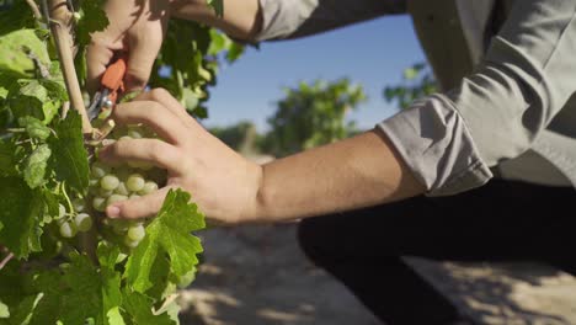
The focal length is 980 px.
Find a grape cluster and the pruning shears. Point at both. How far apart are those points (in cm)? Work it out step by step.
Grape cluster: pixel (112, 193), depth ≈ 105.2 cm
Pruning shears: pixel (108, 89), depth ≈ 117.1 cm
Offset in the image plane ≈ 12.4 cm
Depth offset = 117.1 − 105.2 = 11.9 cm
Total distance = √(offset in the image plane² + depth offset²) = √(12.4² + 11.9²) = 17.2 cm
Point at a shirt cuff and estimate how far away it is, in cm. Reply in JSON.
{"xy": [437, 147], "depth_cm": 113.7}
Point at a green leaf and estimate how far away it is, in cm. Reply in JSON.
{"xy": [168, 241], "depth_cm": 99.8}
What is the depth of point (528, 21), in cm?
113.9
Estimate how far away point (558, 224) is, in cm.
148.3
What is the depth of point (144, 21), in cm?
122.7
